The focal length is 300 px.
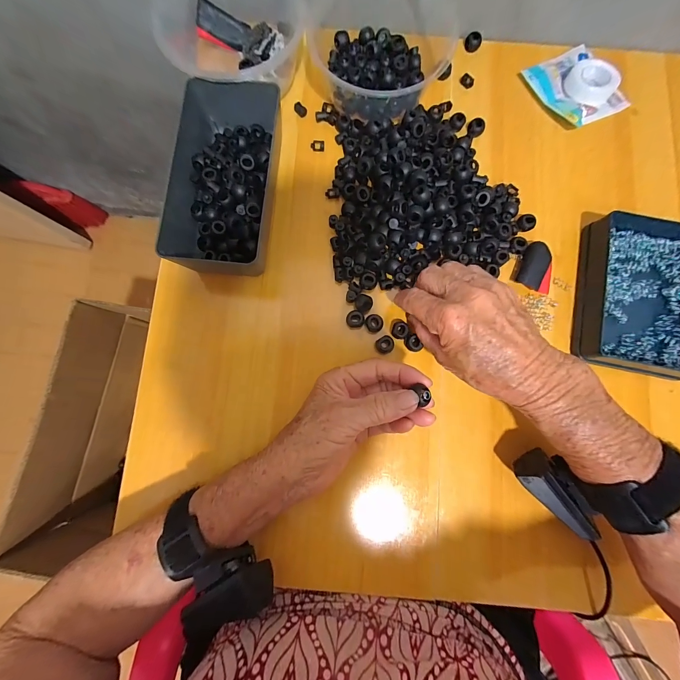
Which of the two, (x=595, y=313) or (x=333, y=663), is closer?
(x=333, y=663)

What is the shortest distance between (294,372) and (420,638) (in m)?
0.243

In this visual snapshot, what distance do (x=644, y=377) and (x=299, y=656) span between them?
38.8 centimetres

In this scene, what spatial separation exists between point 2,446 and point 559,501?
1416 millimetres

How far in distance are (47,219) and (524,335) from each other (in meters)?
1.113

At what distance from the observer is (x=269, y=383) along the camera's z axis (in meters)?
0.290

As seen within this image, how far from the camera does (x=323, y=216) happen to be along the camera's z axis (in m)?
0.320

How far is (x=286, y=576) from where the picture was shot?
0.268 m

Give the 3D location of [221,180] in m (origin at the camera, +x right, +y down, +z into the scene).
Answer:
(-0.117, -0.157, 0.292)

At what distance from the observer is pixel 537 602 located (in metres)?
0.270

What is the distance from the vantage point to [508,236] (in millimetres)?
308

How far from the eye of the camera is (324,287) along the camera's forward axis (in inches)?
12.15

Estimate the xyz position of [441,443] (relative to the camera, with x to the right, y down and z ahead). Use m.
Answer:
(0.098, 0.101, 0.290)

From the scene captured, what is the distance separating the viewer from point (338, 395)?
23.4 centimetres

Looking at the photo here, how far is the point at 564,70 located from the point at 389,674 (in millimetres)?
601

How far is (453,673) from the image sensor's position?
215 mm

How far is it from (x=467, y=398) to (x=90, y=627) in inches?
13.18

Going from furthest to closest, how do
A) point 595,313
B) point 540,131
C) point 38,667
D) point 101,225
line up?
1. point 101,225
2. point 540,131
3. point 595,313
4. point 38,667

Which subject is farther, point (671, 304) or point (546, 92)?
point (546, 92)

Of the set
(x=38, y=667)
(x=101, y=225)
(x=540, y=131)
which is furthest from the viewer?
(x=101, y=225)

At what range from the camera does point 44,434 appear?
0.499 metres

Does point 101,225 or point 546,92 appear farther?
point 101,225

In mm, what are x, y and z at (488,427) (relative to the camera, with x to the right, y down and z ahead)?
(144, 85, 289)
